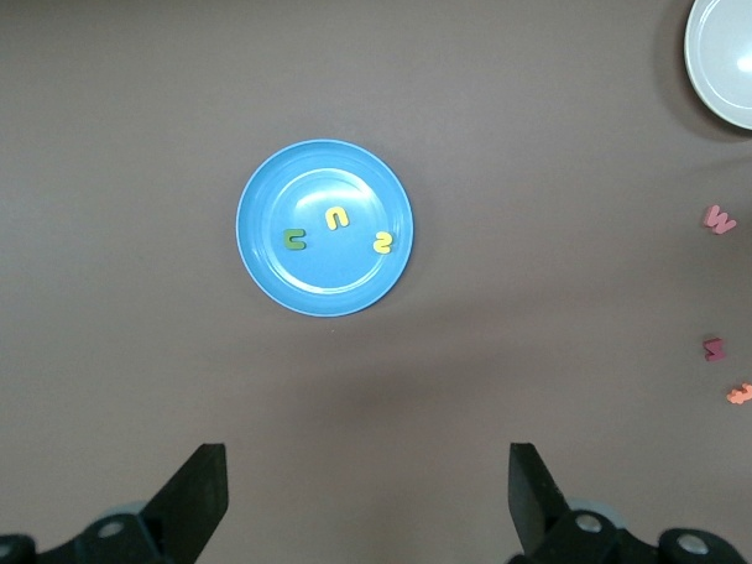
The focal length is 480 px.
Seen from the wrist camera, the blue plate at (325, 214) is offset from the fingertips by 75 mm to the left.
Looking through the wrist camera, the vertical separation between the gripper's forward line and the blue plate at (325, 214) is 94 mm up.
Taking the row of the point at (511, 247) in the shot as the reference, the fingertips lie below it.
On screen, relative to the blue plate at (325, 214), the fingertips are lower.
